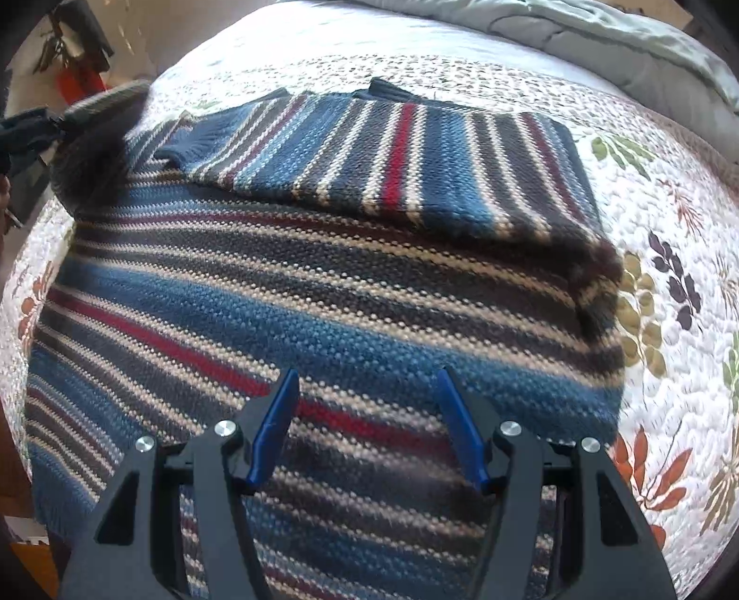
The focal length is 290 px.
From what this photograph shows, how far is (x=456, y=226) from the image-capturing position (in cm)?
13.9

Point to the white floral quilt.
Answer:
[673, 285]

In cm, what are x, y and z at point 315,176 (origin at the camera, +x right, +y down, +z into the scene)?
(-3.5, -8.0, 17.4)

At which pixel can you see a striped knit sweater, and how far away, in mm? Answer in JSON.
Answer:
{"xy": [319, 285], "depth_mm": 155}

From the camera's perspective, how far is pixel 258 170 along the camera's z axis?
7.28 inches

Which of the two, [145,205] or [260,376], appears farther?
[145,205]

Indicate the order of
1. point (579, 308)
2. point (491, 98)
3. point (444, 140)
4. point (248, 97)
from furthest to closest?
point (248, 97) → point (491, 98) → point (444, 140) → point (579, 308)

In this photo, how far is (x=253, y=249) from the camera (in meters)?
0.170

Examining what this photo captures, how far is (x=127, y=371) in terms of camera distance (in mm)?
143

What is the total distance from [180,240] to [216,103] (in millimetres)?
310

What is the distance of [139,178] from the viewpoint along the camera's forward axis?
0.767 feet

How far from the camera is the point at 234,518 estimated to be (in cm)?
4.4

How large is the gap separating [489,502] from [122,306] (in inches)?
10.64

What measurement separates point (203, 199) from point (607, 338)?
28.9 cm

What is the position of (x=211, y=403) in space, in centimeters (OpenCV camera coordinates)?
(-8.6, 5.6, 13.4)

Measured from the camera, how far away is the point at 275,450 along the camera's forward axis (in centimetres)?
8.0

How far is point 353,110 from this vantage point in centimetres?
22.0

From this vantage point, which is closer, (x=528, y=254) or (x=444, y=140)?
(x=528, y=254)

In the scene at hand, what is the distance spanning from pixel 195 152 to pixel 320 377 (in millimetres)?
257
